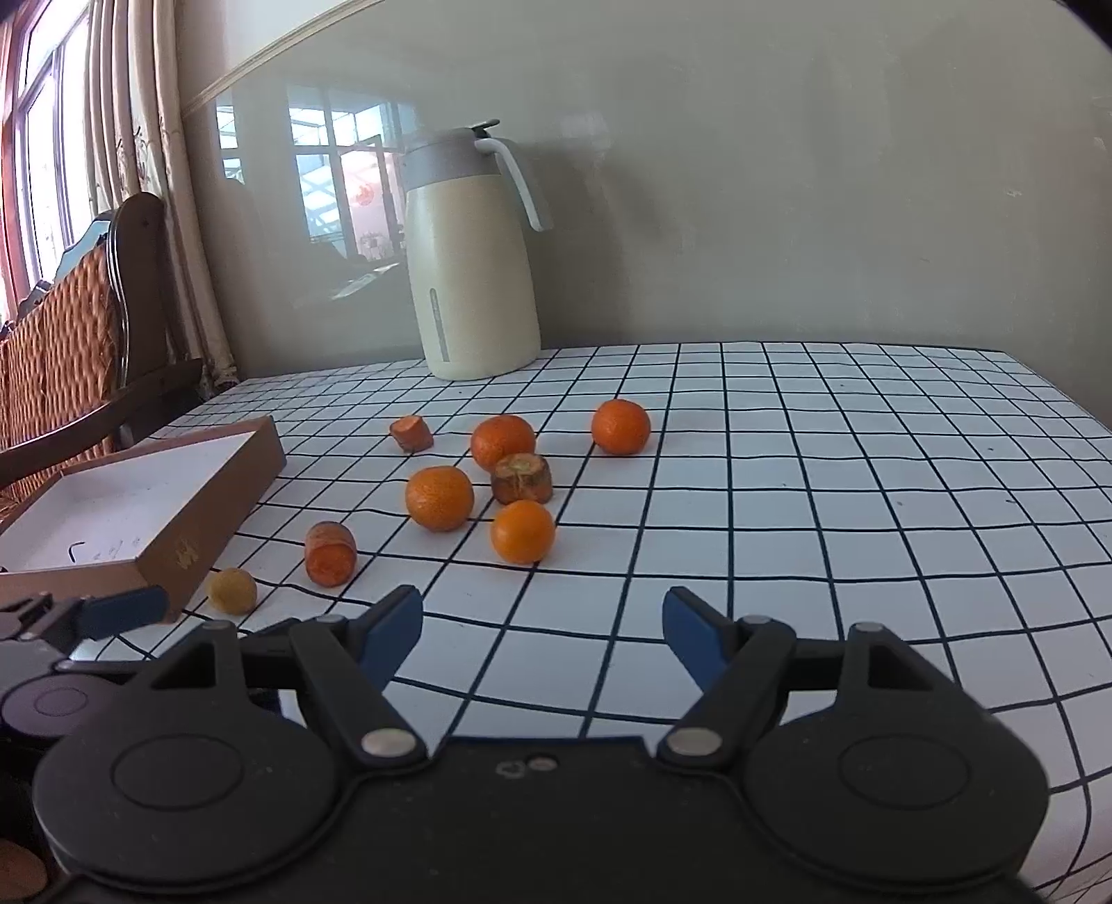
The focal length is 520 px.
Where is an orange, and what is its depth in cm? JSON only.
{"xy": [522, 532], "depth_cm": 24.3}
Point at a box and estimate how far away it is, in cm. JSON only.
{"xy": [152, 513], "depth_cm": 36.4}
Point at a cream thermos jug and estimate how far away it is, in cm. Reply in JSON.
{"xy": [465, 246], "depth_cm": 48.2}
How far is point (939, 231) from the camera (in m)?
0.423
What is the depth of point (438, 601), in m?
0.238
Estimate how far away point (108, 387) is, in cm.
64.2
